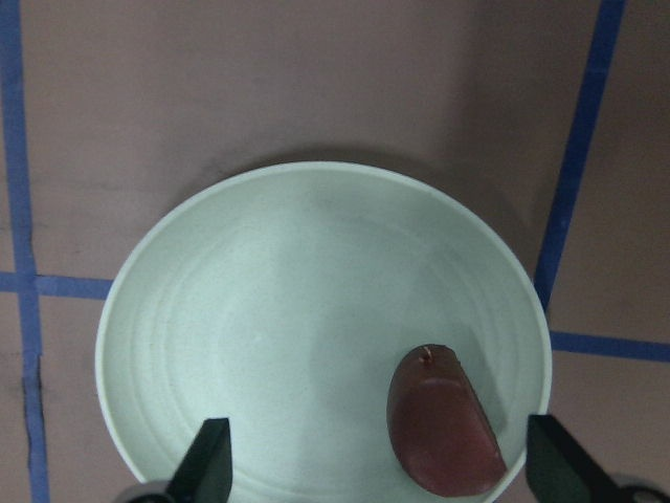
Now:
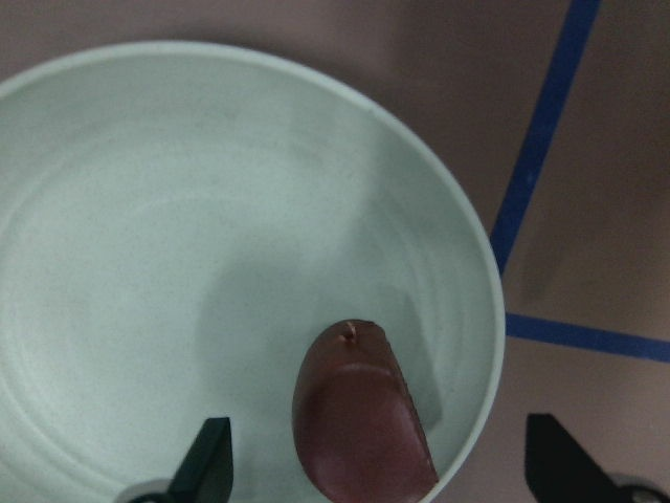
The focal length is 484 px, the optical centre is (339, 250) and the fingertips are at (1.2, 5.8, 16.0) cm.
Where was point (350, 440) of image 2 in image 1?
[434, 437]
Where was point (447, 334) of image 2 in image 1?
[506, 352]
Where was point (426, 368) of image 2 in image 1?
[491, 380]
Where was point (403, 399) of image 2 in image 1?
[472, 404]
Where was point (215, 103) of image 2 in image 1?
[316, 194]
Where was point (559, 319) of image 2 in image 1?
[602, 334]
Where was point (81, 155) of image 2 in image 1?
[226, 238]
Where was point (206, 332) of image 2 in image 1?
[317, 360]
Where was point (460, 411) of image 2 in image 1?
[522, 413]
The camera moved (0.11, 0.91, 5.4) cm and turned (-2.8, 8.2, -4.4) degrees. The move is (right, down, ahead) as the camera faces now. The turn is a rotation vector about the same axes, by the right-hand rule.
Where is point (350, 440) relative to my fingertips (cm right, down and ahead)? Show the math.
In image 1: (434, 437)
Lens distortion: small
With the camera's turn undone = (434, 437) rotated by (2.8, -8.2, 4.4) degrees = (349, 412)
Shift in y = 412 − 440 = -28 px
Pixels from centre = 412 − 250 = 162 px
Depth = (focal length × move down − pixels from centre × move ahead) / shift = (484 × 0.91 − 162 × 5.4) / (-28) = (440.44 − 874.8) / (-28) = -434.36 / (-28) = 15.5 cm
Right of the camera = (x − centre x) × depth / focal length = (350 − 339) × 15.5 / 484 = 0.4 cm
Down from the camera = (y − centre y) × depth / focal length = (440 − 250) × 15.5 / 484 = 6.1 cm
Offset = (right, down, depth) − fingertips = (0.4, 6.1, 15.5) − (1.2, 5.8, 16.0) = (-0.8, 0.3, -0.5) cm
Is that point where the fingertips would close? yes
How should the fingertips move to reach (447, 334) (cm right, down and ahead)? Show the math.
In image 1: (506, 352)
Lens distortion: small
With the camera's turn undone = (506, 352) rotated by (2.8, -8.2, 4.4) degrees = (424, 334)
Shift in x = 424 − 447 = -23 px
Pixels from centre = 424 − 339 = 85 px
Depth = (focal length × move right − pixels from centre × move ahead) / shift = (484 × 0.11 − 85 × 5.4) / (-23) = (53.24 − 459) / (-23) = -405.76 / (-23) = 17.6 cm
Right of the camera = (x − centre x) × depth / focal length = (447 − 339) × 17.6 / 484 = 3.9 cm
Down from the camera = (y − centre y) × depth / focal length = (334 − 250) × 17.6 / 484 = 3.1 cm
Offset = (right, down, depth) − fingertips = (3.9, 3.1, 17.6) − (1.2, 5.8, 16.0) = (2.7, -2.7, 1.6) cm
Is that point where the fingertips would close? no
